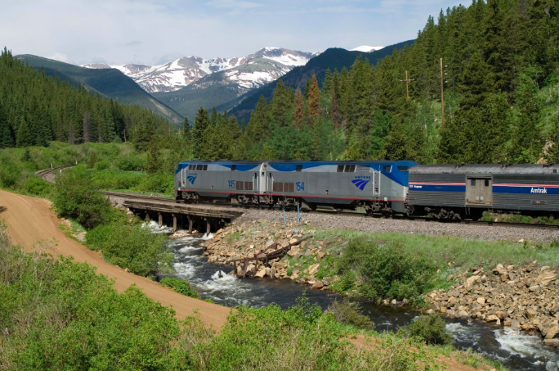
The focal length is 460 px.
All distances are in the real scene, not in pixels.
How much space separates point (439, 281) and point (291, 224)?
13.4 metres

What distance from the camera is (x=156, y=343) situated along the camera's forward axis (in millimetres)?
11445

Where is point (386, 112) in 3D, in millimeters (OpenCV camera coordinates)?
(16049, -10862, 68375)

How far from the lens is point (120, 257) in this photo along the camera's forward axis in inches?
1057

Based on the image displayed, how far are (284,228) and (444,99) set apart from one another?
161ft

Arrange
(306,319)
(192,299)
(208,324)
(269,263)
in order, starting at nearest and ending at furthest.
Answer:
1. (306,319)
2. (208,324)
3. (192,299)
4. (269,263)

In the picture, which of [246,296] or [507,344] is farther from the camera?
[246,296]

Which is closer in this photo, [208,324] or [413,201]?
[208,324]

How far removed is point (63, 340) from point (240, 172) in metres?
31.1

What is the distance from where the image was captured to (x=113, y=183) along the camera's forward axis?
74500 mm

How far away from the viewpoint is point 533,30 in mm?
62938

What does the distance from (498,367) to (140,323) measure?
1087cm

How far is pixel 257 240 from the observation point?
33.8m

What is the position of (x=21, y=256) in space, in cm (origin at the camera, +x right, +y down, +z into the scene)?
(-1066, 294, 1892)

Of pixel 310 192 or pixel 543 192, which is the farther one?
pixel 310 192

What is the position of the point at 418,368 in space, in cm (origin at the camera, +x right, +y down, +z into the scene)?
(346, 453, 1138)

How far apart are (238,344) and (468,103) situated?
5168 cm

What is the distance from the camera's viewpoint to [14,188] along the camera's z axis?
2191 inches

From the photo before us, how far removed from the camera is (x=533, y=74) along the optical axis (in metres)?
59.5

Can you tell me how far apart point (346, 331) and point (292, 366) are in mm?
4855

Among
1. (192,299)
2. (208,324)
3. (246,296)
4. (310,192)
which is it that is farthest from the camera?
(310,192)

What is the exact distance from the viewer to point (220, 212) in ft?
132

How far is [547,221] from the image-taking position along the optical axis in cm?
3130
